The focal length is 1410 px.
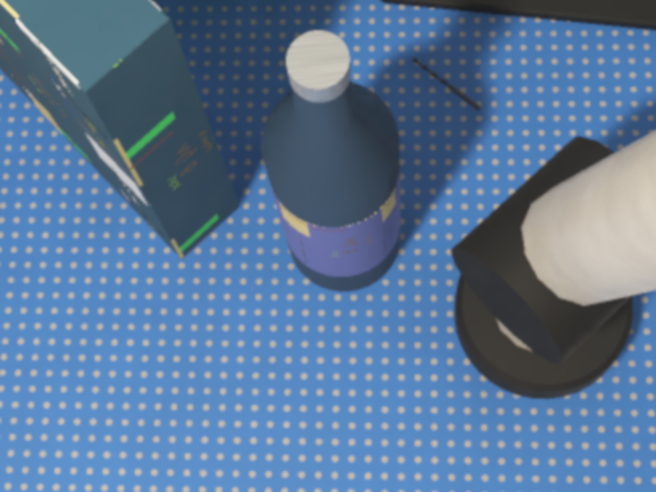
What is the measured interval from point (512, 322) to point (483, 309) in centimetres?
11.1

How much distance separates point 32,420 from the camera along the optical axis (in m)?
0.926

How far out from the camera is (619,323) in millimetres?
888

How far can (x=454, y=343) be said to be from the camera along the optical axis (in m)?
0.926

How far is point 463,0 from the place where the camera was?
97.9 cm

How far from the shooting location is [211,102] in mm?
981

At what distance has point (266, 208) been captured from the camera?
957 millimetres

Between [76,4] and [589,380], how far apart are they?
1.333ft

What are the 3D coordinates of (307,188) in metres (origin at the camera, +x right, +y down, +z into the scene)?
(-0.011, -0.031, 0.751)

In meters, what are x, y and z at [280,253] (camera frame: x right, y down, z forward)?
(-0.032, 0.005, 0.948)

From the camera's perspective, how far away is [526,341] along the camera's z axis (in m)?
0.789

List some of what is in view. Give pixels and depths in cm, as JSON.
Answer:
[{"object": "box", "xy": [49, 10], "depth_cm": 67.2}, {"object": "bottle", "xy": [333, 169], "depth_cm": 73.6}]

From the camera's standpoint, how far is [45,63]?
70.8 cm
